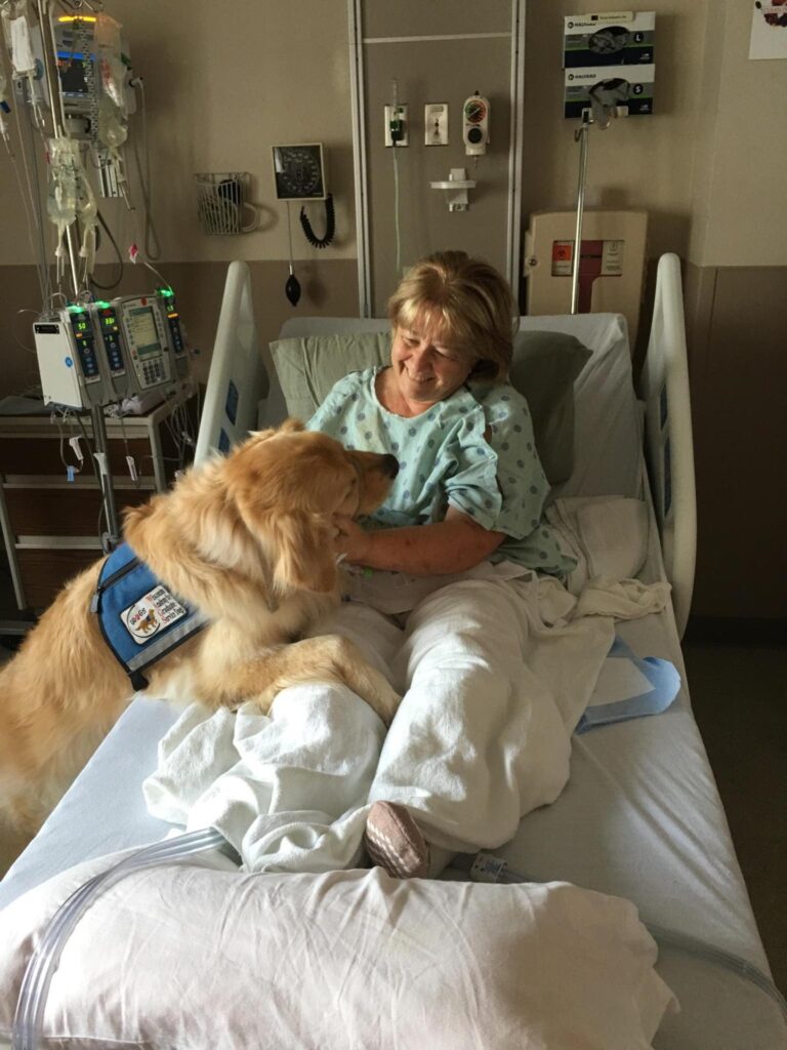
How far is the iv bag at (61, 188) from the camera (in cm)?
235.4
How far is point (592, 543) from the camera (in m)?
1.991
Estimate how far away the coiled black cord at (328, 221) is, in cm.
284.6
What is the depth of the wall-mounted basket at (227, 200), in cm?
285.7
